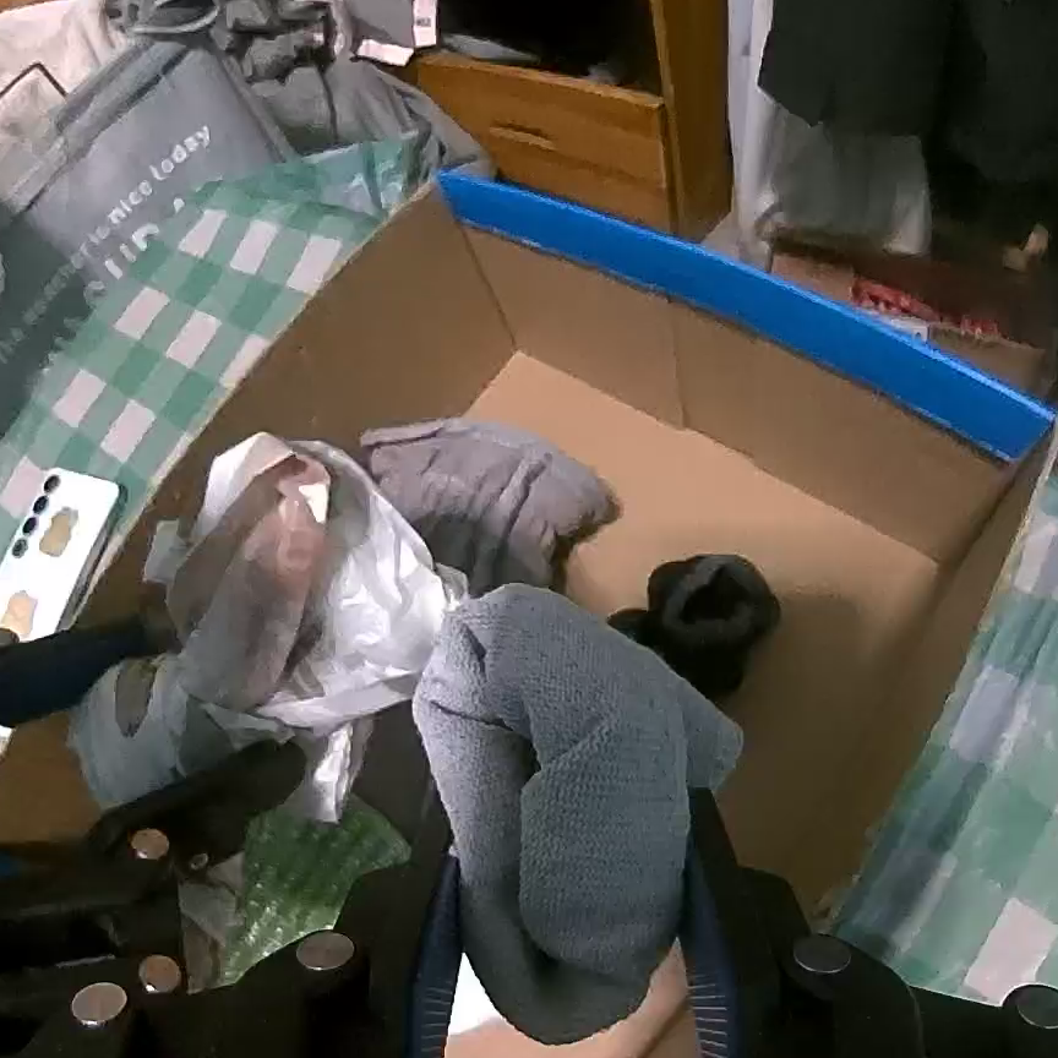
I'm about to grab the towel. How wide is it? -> 3.6 cm
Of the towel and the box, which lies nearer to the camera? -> The towel, it seems.
